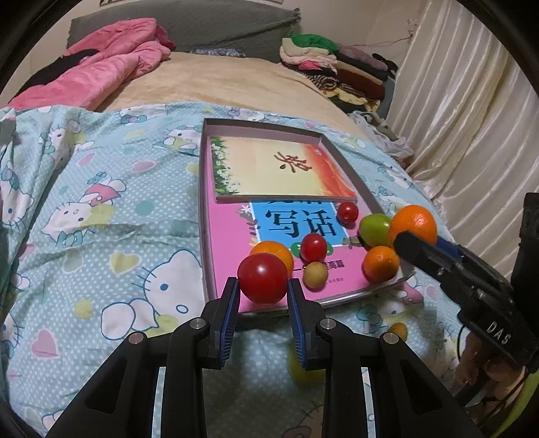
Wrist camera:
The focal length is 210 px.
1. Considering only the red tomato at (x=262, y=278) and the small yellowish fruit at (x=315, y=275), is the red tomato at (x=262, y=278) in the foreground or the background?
the foreground
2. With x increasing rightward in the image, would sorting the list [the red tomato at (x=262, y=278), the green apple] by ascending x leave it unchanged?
yes
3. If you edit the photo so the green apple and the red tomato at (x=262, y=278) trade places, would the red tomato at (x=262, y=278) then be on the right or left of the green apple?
right
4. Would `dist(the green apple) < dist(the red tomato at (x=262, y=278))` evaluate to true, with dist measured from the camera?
no
